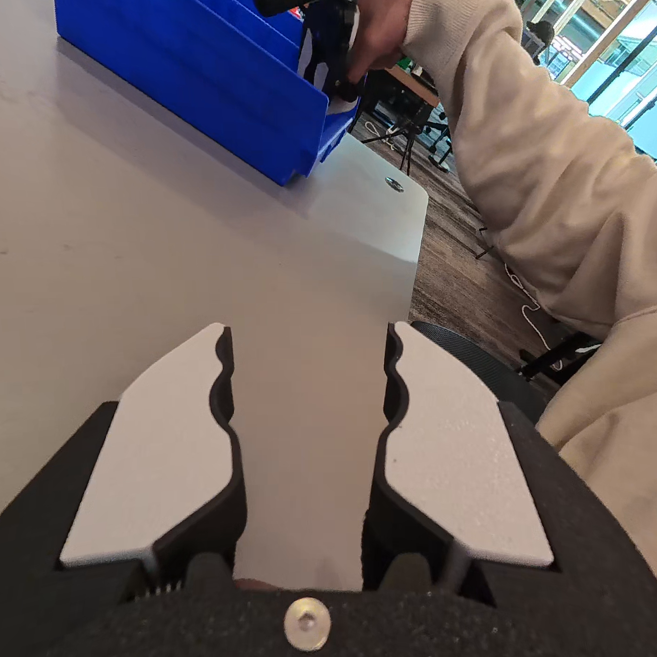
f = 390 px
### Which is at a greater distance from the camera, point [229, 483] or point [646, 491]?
point [646, 491]

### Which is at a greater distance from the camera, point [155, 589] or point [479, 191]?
point [479, 191]

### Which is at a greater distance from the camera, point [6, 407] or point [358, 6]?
point [358, 6]

